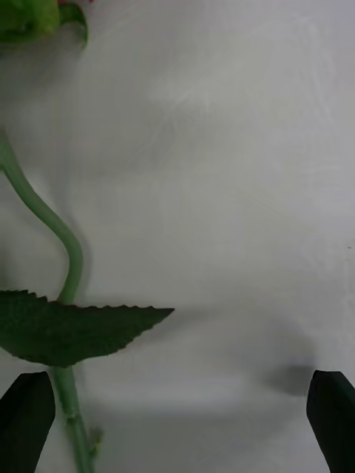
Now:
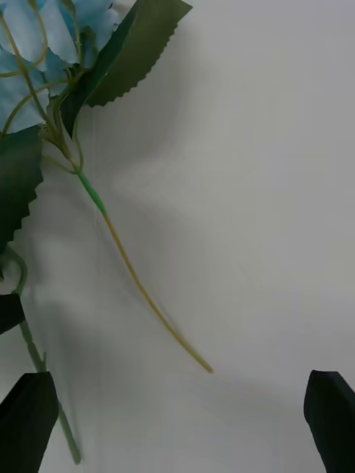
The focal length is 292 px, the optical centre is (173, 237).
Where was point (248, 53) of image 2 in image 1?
out of view
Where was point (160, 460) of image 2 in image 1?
out of view
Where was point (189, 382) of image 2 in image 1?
out of view
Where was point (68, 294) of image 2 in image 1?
out of view
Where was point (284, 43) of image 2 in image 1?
out of view
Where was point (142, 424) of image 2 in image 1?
out of view
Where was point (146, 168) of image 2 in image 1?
out of view
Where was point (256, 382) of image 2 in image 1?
out of view
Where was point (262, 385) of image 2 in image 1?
out of view
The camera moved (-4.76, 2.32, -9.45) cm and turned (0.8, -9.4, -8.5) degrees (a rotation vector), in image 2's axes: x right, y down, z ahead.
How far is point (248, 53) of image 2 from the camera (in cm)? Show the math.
Same point in image 1: out of view, so can't triangulate
Depth by eye ~ 17.7 cm
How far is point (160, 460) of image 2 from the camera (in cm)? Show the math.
Same point in image 1: out of view, so can't triangulate
Depth by eye ~ 24.5 cm
